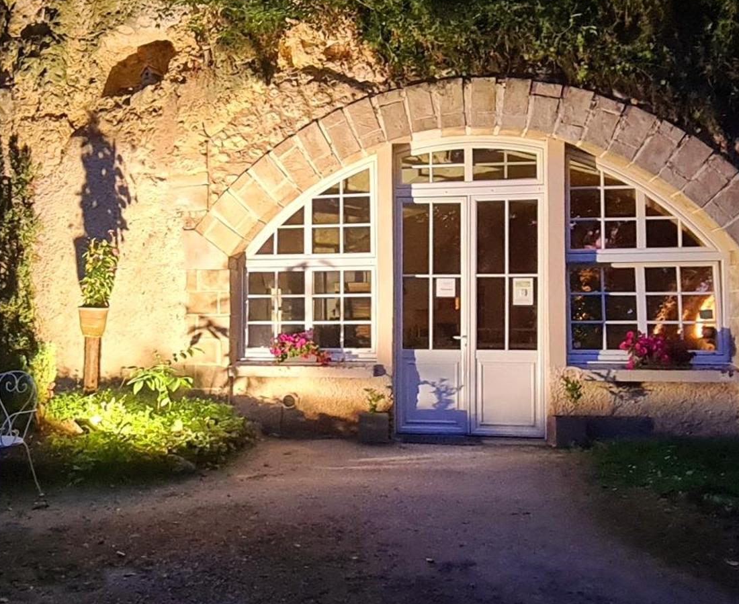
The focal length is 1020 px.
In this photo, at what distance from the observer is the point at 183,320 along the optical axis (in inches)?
323

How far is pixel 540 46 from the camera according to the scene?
7.45 metres

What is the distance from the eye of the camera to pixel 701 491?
19.2 ft

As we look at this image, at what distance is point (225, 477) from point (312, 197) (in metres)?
2.51

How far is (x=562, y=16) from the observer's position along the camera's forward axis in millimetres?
7358

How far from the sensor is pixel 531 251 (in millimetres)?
7933

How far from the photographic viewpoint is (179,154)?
8.18 m

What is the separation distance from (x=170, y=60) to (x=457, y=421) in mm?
3756

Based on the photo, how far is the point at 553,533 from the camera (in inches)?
212

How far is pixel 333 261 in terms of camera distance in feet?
27.0

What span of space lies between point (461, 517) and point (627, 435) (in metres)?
2.30

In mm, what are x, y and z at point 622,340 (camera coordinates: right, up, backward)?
(1929, -296, -7765)

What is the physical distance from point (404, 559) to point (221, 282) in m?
3.69

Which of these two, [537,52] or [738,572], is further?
[537,52]

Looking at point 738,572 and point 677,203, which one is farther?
point 677,203

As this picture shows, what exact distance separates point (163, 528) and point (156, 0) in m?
4.37

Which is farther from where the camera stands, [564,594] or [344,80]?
[344,80]

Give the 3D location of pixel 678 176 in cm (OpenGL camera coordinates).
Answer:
(223, 90, -724)

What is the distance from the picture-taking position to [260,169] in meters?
7.97

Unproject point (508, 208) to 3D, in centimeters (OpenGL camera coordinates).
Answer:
(109, 73, -795)

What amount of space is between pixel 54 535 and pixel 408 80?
4173 mm
